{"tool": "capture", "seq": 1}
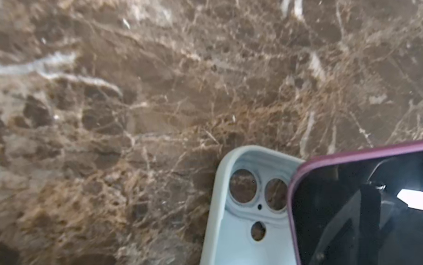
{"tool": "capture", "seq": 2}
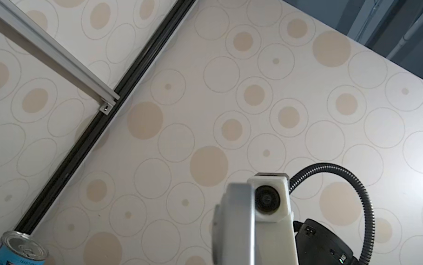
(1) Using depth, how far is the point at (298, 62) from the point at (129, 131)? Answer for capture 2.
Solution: 50.2 centimetres
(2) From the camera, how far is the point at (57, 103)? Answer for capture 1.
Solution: 11.1 centimetres
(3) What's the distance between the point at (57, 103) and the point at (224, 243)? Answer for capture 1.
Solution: 7.8 centimetres
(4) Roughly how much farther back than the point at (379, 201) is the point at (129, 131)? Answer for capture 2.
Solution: 14.1 centimetres
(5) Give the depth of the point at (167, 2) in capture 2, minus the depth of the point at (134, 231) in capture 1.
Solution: 78.0 centimetres
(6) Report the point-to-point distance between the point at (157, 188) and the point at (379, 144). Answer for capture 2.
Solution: 59.2 centimetres
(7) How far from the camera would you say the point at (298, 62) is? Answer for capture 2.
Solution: 86.0 centimetres
